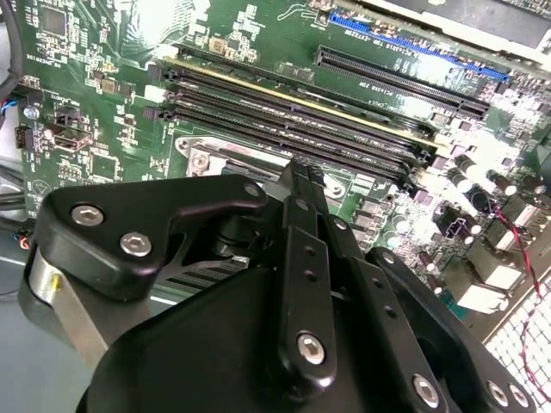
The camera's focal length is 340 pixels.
Checking: how far is point (115,67) from my camera right now? -> Around 178 millimeters.
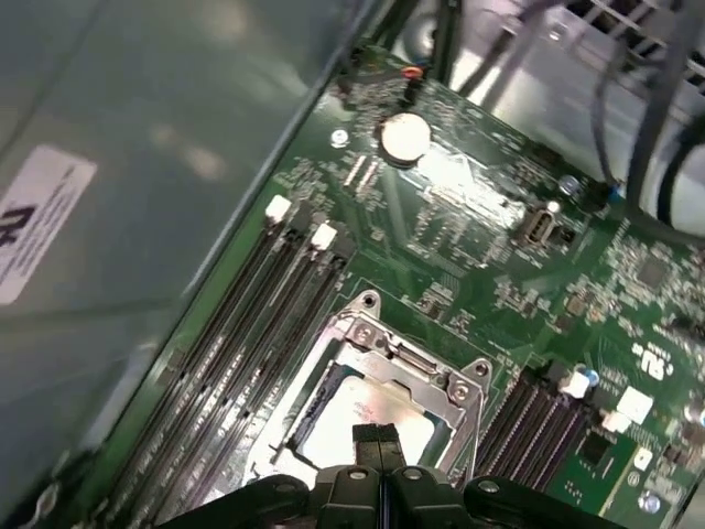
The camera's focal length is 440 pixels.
Checking: how far is point (438,450) from my camera right now? -> Around 180 millimeters.
